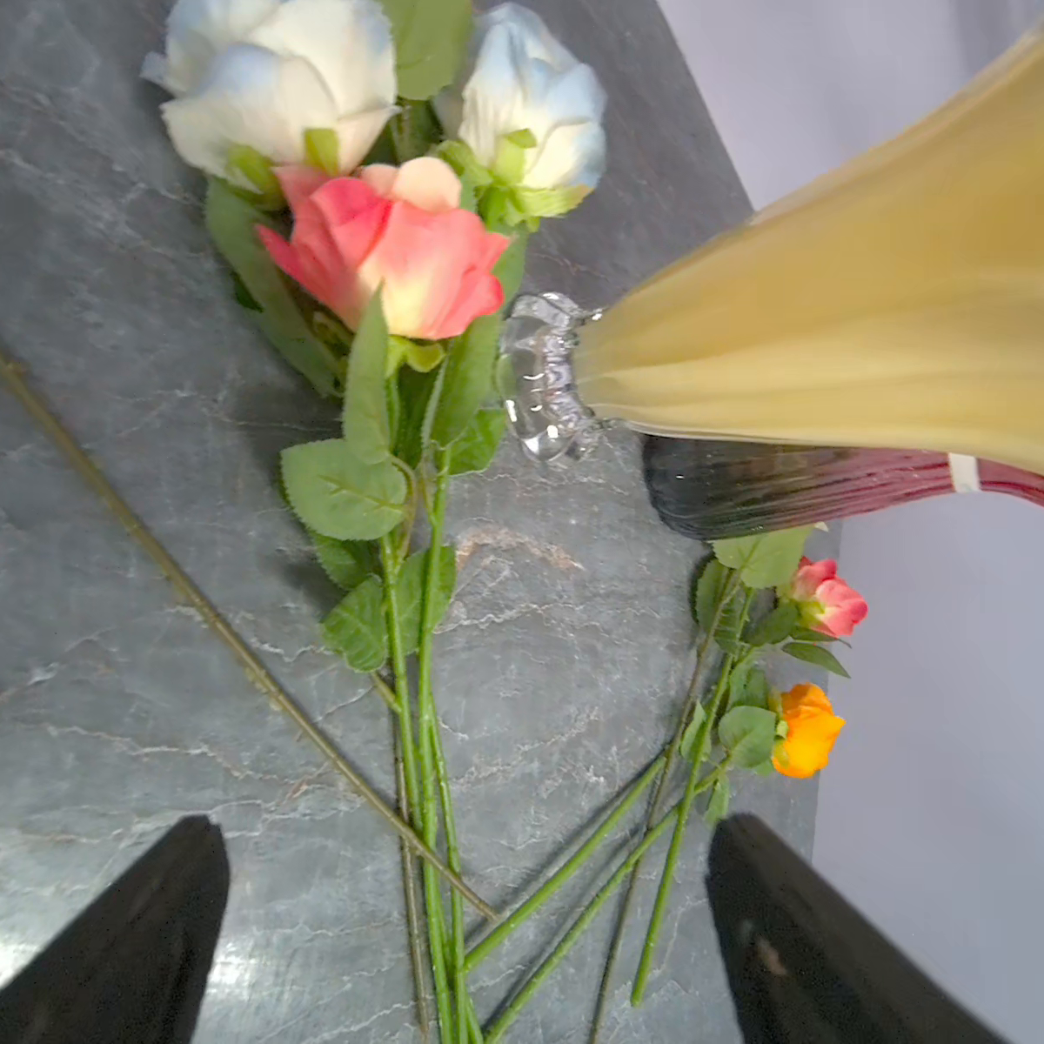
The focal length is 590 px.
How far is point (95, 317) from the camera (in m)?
0.181
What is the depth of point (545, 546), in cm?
32.8
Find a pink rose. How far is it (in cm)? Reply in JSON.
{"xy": [384, 226], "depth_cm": 19.1}
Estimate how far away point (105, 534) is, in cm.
18.1
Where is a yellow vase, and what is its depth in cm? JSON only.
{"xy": [946, 302], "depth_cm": 16.7}
